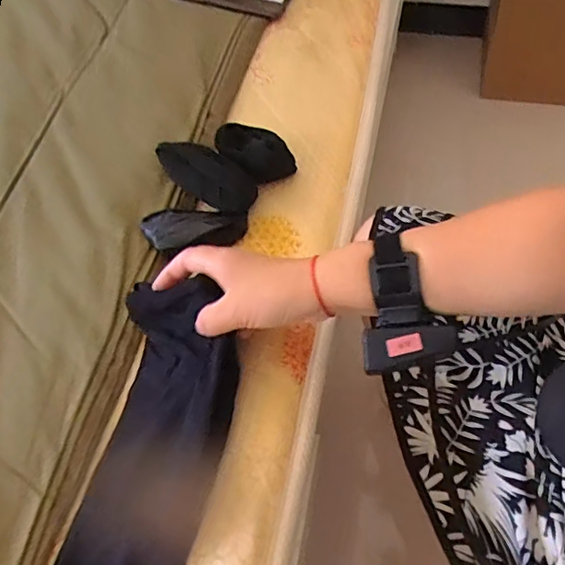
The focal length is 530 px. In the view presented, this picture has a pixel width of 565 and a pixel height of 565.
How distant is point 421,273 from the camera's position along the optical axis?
0.367 metres

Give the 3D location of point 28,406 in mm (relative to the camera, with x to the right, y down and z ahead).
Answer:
(-192, 99, 469)

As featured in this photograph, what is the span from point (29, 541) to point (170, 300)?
7.78 inches

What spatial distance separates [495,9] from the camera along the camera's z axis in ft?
3.587

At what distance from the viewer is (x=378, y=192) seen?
48.47 inches

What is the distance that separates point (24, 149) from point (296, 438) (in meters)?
0.412

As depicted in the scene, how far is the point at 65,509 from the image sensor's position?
17.20 inches

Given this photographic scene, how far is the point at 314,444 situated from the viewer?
1.423ft

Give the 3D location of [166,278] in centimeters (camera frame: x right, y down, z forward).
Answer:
(-8.7, -0.3, 45.6)

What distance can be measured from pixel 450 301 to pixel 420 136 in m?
0.871

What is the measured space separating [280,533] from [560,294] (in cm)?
27.5

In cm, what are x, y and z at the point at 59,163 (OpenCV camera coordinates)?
(-21.4, -12.1, 59.2)

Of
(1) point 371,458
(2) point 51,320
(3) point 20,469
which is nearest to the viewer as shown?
(3) point 20,469

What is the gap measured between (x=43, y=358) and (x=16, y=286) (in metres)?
0.078

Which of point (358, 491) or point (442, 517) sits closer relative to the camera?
point (442, 517)

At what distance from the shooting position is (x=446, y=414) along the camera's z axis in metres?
0.458

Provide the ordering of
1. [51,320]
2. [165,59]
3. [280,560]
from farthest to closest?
1. [165,59]
2. [51,320]
3. [280,560]

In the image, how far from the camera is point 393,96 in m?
1.108

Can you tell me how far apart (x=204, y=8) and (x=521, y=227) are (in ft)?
1.741

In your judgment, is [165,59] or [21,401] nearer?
[21,401]

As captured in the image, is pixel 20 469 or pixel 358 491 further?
pixel 358 491

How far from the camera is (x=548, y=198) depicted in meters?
0.323

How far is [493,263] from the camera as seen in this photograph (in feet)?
1.135
